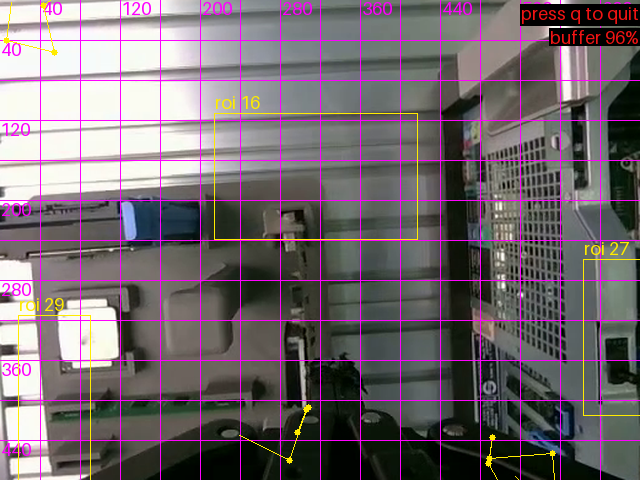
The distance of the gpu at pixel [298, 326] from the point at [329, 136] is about 150 mm.
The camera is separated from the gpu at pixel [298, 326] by 295 mm.
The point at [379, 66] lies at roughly 362 mm from the camera.
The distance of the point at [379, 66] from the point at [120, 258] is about 240 mm.
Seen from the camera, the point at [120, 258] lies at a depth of 355 mm.
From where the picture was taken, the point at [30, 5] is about 353 mm away.
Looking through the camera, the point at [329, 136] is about 365 mm away.
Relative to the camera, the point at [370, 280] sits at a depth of 371 mm.
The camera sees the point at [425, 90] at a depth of 364 mm.
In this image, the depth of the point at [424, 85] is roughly 364 mm.
